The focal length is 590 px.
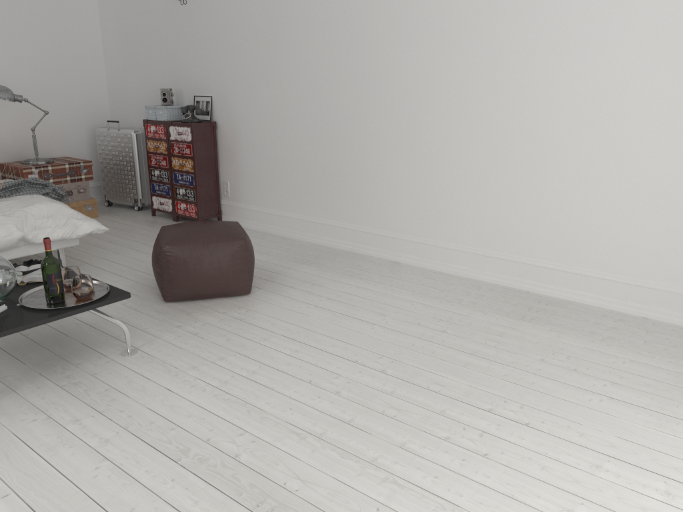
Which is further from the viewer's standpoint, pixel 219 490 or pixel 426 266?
pixel 426 266

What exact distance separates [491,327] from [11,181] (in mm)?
3289

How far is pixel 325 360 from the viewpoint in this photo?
2.85 meters

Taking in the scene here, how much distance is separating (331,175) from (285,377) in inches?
90.0

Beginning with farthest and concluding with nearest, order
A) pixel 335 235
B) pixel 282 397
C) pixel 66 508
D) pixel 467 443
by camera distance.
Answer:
1. pixel 335 235
2. pixel 282 397
3. pixel 467 443
4. pixel 66 508

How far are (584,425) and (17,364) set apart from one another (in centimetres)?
255

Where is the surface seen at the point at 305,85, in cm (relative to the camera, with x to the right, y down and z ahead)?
(-28, -133, 461)

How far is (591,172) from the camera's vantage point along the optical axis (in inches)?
134

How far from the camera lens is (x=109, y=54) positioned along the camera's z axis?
6217 millimetres

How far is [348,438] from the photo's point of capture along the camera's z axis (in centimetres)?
223

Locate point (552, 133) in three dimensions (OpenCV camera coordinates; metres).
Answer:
(1.24, -0.72, 3.48)

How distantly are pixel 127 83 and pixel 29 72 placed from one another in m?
0.90

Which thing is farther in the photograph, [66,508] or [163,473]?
[163,473]

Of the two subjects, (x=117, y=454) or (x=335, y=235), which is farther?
(x=335, y=235)

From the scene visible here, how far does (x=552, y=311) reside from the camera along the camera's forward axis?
3458 mm

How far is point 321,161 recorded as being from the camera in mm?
4672

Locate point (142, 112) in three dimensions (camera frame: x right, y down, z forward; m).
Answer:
(-2.04, -1.47, 6.07)

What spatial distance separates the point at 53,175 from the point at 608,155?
4632 millimetres

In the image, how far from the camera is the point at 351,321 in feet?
10.9

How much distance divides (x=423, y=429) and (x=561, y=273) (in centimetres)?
178

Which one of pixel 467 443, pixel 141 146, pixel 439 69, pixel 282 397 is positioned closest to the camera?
pixel 467 443

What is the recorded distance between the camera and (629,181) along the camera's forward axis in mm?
3276

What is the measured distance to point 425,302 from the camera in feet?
11.8
